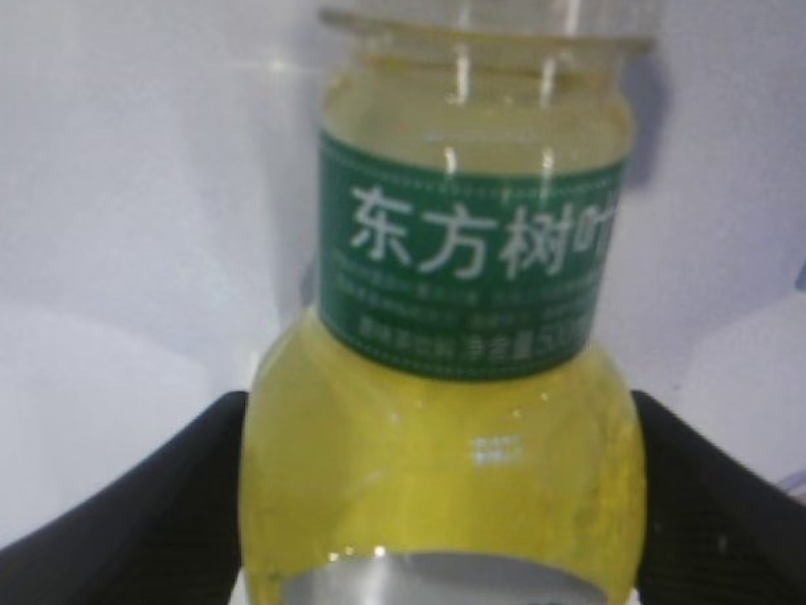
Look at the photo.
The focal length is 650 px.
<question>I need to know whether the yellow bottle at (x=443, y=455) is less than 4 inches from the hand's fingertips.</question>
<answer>Yes.</answer>
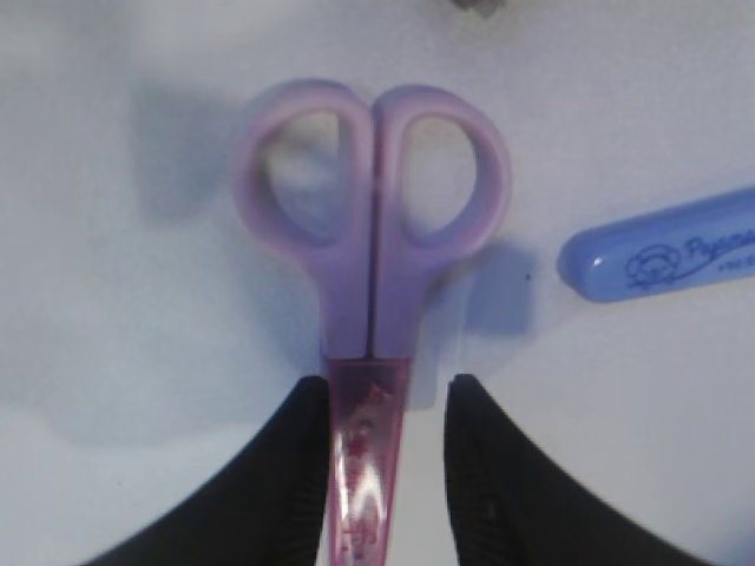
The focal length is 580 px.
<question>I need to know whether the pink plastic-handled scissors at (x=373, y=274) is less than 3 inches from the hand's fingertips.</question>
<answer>Yes.</answer>
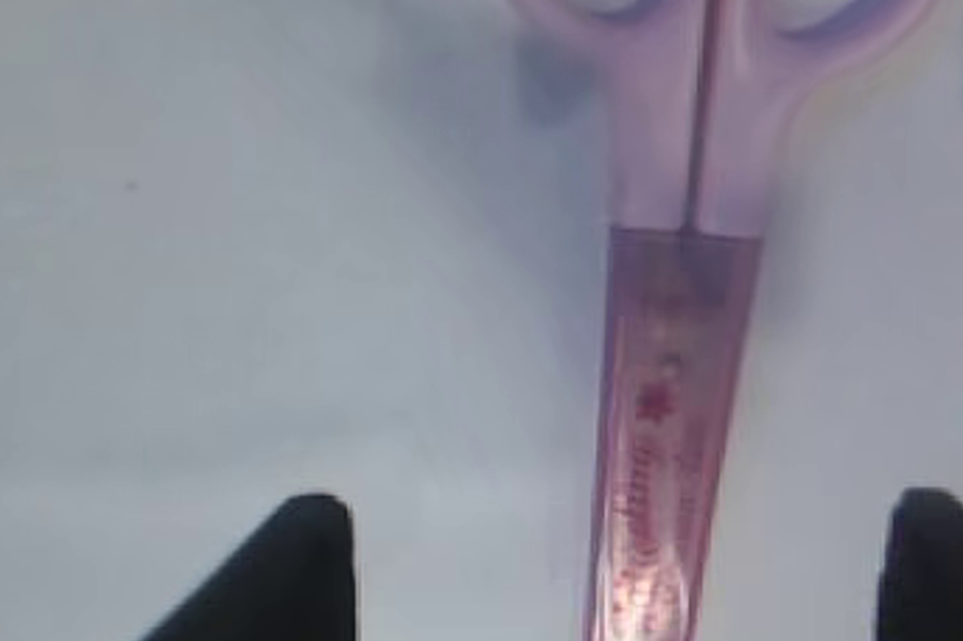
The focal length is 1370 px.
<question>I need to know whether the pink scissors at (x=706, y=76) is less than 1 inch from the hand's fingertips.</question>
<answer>No.</answer>
